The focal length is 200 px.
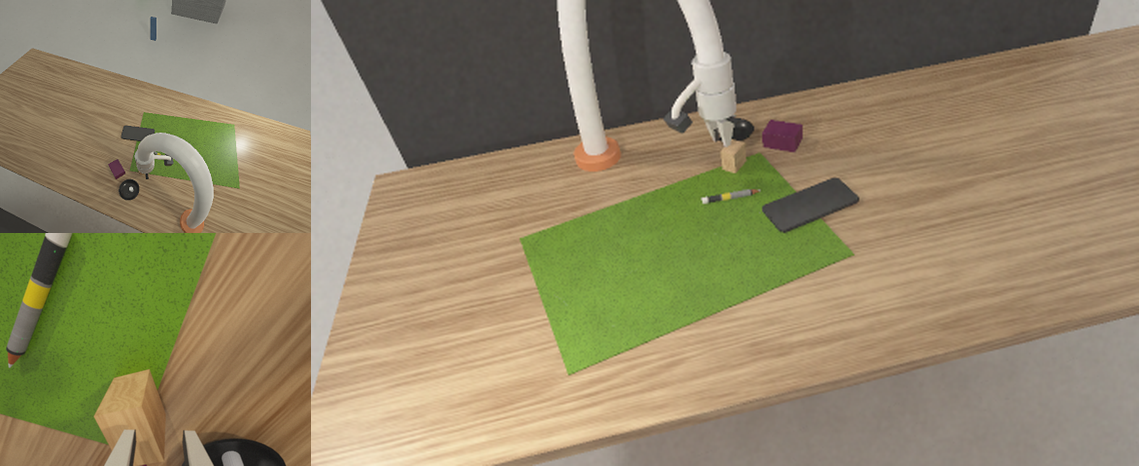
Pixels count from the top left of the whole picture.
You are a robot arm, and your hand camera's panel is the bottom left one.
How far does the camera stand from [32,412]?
0.17m

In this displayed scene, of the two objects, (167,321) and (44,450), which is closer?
(167,321)

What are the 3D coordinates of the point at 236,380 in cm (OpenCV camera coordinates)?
(6.1, 2.3, 14.6)

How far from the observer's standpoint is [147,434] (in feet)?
0.37

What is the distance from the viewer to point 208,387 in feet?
0.49

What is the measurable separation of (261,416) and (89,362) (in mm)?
141

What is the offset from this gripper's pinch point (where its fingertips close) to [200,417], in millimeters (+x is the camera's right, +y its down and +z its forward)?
(35, 11, 58)

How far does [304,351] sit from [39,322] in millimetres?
184

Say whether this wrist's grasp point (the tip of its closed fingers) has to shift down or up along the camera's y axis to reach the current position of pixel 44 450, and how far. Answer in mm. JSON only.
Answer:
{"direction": "down", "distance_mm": 52}

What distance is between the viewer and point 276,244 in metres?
0.11

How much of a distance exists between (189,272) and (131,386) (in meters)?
0.08

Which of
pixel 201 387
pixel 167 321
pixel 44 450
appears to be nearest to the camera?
pixel 167 321

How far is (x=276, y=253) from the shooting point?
113mm

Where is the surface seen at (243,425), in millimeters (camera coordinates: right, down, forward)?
(72, 62, 161)

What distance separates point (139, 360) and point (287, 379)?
0.11m

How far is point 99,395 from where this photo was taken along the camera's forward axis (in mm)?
157

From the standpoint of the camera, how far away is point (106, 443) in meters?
0.18

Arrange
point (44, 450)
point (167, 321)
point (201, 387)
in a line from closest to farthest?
point (167, 321) → point (201, 387) → point (44, 450)

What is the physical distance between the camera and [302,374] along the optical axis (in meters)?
0.14

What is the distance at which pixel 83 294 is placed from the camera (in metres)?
0.13

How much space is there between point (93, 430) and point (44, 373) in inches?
2.52

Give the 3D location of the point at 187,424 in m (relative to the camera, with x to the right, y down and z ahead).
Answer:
(0.026, 0.063, 0.165)

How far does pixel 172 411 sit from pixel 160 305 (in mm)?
87

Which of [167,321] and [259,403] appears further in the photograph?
[259,403]

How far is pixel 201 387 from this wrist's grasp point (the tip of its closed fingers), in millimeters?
60

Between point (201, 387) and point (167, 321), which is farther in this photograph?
point (201, 387)
